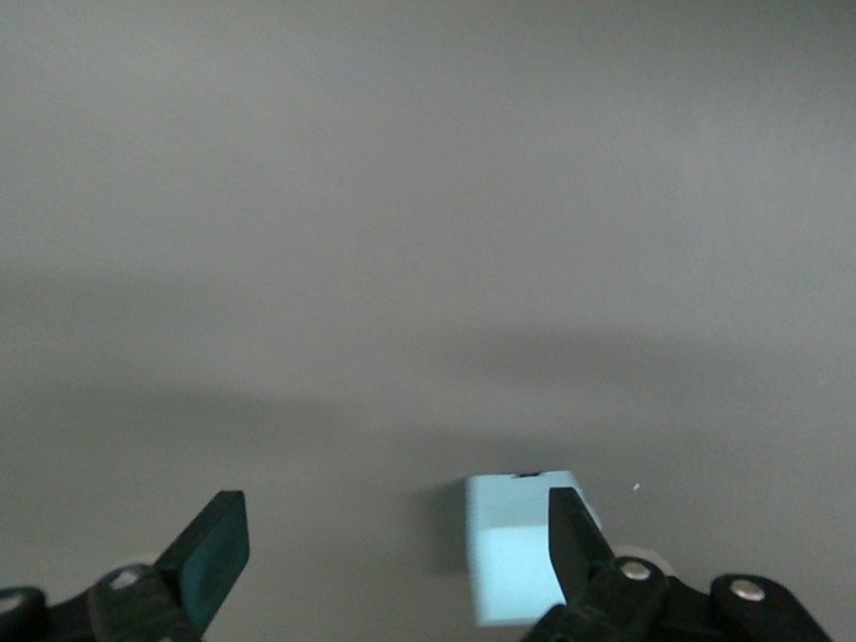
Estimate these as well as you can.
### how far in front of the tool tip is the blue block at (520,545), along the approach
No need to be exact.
0.10 metres

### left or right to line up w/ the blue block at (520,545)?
Right

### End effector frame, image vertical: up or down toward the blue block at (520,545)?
Down

